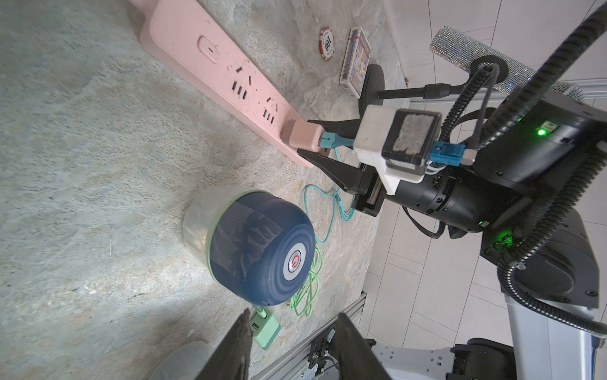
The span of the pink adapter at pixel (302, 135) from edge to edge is 3.6 centimetres.
